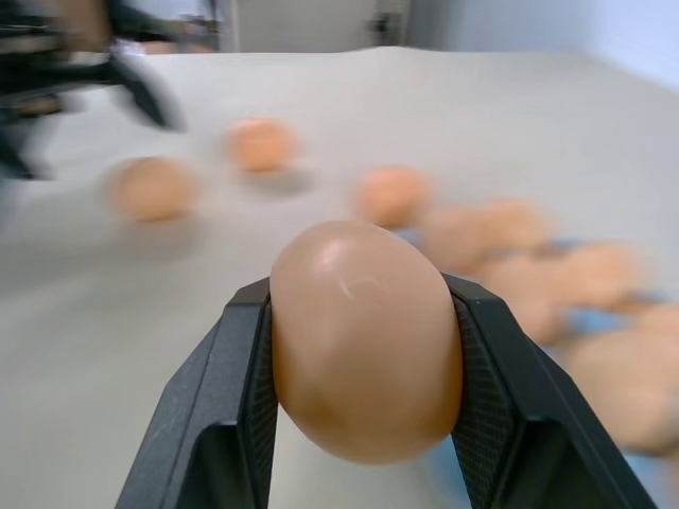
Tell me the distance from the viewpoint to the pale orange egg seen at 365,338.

6.8 centimeters

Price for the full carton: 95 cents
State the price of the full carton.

The full carton costs 95 cents.

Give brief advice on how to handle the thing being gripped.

Hold it gently and avoid squeezing.

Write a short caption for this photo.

A black gripper holds an egg above a pale table with more eggs scattered in the blurry background.

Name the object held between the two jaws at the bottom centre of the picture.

It is a light brown, egg-shaped object that looks like an egg.

